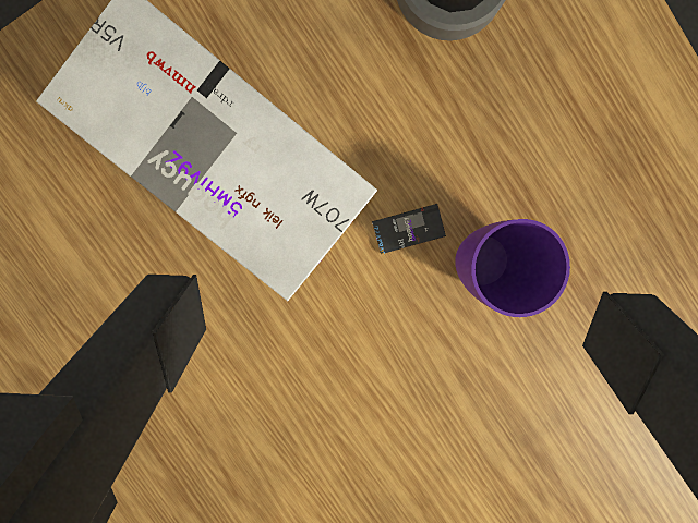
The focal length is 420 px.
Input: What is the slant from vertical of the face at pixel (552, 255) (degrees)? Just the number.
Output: 2
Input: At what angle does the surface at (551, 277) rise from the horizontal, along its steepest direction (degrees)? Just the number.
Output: 88
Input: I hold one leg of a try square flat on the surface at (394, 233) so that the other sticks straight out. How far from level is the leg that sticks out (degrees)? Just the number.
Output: 90
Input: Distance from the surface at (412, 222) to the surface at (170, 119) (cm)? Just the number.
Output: 19.2
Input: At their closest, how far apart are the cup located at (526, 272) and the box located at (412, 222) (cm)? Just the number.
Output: 1.3
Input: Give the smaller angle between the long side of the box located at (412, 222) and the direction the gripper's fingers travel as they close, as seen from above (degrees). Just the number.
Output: 18
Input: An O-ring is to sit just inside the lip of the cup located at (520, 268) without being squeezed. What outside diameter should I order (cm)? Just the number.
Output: 6.0
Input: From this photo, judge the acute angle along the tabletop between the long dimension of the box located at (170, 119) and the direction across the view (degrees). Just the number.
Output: 39
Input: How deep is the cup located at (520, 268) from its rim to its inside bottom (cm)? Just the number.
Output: 7.7
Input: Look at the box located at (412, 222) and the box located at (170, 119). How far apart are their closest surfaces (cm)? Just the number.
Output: 1.3
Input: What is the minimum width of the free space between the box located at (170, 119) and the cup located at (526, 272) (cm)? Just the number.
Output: 7.5
